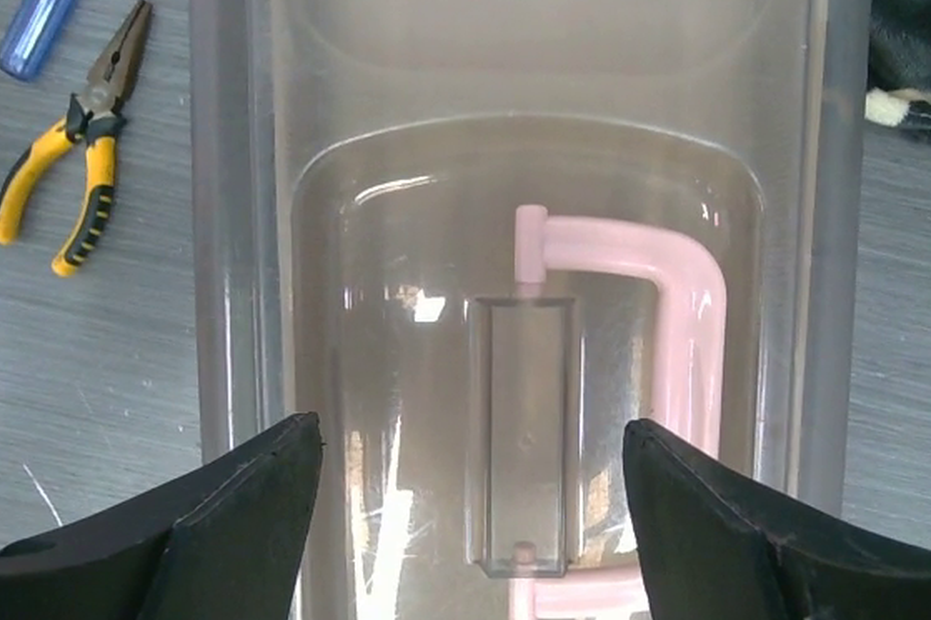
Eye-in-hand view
- Would you say the pale pink handle is left or right of the gripper?
- Right, that's it.
- Give me the depth of the pale pink handle. (in inches)
- Maybe 7.1 inches.
